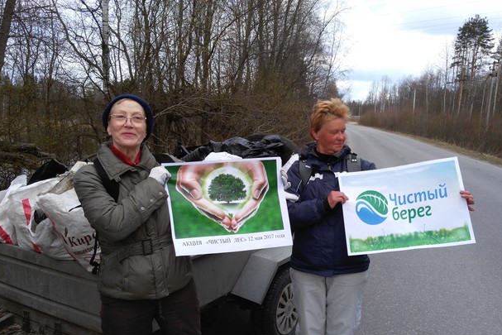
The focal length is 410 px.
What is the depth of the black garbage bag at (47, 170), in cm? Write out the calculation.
Opposite edges: (26, 184), (66, 166)
Physical size ≈ 33.9 cm
Apparent size = √((66 - 26)² + (184 - 166)²) = 44 px
Distance from the camera = focal length · physical size / apparent size = 410 · 33.9 / 44 = 315.9 cm
